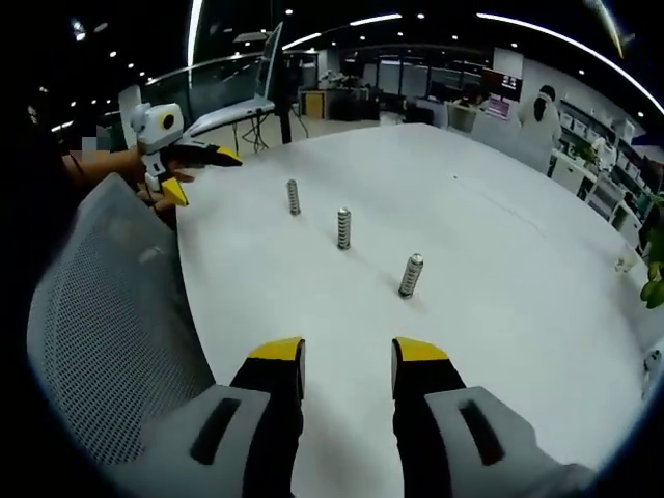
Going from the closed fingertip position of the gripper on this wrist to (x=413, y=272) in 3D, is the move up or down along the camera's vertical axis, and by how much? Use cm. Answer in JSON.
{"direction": "up", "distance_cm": 3.6}

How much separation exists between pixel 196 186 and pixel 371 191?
17.61 inches

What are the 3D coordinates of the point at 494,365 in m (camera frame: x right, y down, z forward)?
(0.157, 0.122, 0.158)

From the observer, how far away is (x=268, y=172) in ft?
1.638

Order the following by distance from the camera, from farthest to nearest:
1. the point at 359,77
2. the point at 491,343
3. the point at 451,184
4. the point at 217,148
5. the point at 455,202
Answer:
the point at 359,77 → the point at 451,184 → the point at 455,202 → the point at 217,148 → the point at 491,343

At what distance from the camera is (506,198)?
425 mm

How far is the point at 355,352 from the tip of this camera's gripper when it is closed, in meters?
0.072

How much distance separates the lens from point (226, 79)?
11.296 ft

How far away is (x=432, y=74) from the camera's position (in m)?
3.183

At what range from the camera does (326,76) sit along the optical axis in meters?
3.938

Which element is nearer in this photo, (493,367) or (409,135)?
(493,367)

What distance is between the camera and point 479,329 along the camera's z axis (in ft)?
0.634

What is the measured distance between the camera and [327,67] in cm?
384.3

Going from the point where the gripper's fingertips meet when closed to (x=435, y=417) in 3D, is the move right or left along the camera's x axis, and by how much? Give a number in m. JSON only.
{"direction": "right", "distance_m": 0.023}

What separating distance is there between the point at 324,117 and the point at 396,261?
5296 millimetres

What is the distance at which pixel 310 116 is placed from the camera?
4.561 metres

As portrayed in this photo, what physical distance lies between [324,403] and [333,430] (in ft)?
0.087

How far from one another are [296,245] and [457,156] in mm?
652

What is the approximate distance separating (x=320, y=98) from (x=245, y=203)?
5051 millimetres

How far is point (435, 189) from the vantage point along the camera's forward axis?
0.431 meters

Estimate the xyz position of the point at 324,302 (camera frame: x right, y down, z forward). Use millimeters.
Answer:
(-17, 60, 230)

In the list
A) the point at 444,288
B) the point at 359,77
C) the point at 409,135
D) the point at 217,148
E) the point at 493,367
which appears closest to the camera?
the point at 493,367

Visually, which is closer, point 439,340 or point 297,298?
point 439,340

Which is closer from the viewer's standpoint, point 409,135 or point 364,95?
point 409,135

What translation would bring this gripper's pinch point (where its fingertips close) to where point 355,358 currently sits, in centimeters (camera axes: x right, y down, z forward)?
(1.0, 4.1, 5.7)

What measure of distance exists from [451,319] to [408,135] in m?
0.813

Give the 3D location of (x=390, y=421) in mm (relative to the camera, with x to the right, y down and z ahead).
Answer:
(42, 145, 135)
